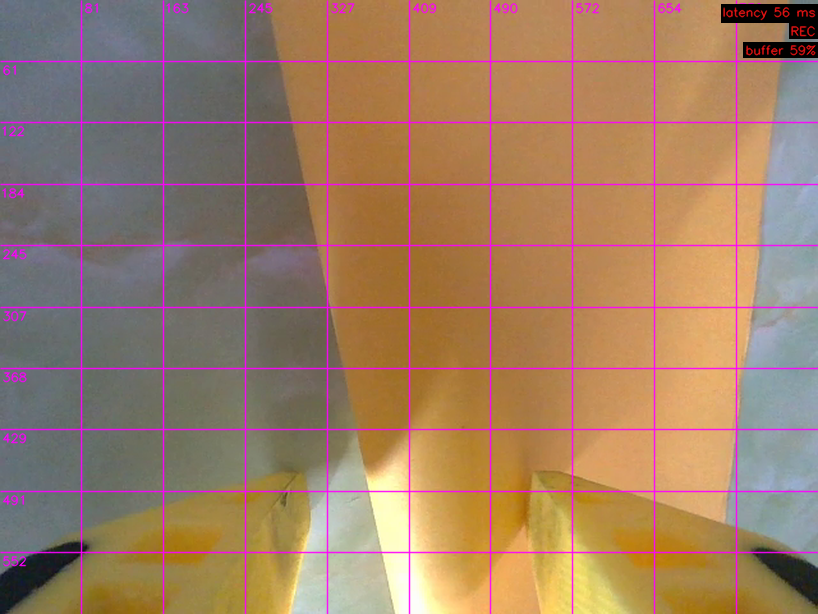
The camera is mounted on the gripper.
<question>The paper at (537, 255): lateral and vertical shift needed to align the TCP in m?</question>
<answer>right by 0.022 meters and up by 0.036 meters</answer>
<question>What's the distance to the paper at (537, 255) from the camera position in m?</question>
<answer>0.092 meters</answer>
